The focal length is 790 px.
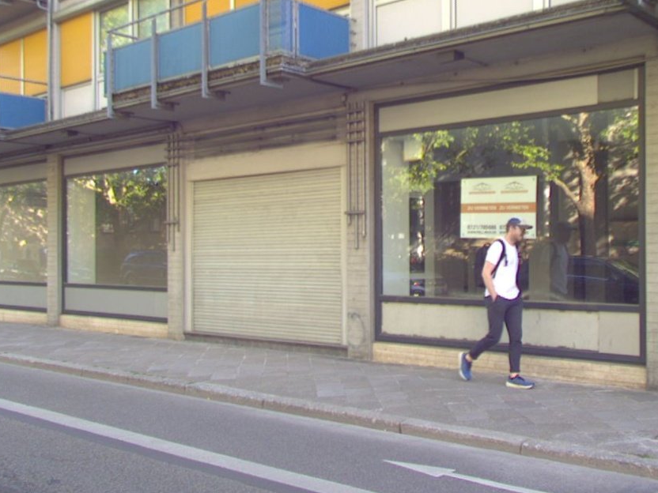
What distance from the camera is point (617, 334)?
827 centimetres

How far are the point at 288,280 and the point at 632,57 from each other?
5564 millimetres

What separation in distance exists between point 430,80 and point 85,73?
26.9 feet

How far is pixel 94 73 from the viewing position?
15.0 m

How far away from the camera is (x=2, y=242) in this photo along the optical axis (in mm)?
19002

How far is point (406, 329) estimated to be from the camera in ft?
33.2

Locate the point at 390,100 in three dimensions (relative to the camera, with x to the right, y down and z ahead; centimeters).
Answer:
(80, -185, 1026)

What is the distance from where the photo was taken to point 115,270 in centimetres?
2133

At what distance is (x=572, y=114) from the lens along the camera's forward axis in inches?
348

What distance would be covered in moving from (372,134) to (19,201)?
12.1 meters

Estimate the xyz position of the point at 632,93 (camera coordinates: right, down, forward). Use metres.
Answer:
(3.17, -1.55, 8.22)

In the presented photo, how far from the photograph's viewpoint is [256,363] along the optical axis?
10630 mm

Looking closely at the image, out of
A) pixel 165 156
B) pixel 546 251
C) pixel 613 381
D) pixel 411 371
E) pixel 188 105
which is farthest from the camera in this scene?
pixel 546 251

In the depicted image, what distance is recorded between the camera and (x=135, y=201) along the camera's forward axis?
21.8m

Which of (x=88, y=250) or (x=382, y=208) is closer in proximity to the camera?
(x=382, y=208)

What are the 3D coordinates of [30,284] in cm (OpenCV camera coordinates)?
(-737, 89, 1952)

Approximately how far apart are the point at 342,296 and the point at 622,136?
425cm

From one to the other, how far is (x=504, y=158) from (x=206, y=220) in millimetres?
6395

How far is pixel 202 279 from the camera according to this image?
12844 mm

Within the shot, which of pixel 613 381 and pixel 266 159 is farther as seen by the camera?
pixel 266 159

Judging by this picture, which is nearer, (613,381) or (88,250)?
(613,381)

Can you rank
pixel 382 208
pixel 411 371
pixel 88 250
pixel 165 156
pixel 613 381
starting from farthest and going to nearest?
pixel 88 250 → pixel 165 156 → pixel 382 208 → pixel 411 371 → pixel 613 381

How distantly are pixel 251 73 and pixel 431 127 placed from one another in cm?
236
